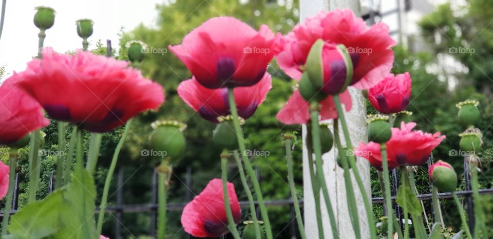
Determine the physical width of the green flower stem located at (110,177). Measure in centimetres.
0.5 centimetres

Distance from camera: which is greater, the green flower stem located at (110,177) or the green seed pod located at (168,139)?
the green flower stem

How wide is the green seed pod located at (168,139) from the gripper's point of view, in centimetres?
2.7 centimetres

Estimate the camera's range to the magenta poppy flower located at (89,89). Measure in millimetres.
542 millimetres

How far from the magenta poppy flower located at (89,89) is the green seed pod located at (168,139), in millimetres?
66 millimetres

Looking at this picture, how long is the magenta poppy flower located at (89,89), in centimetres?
10.3 centimetres

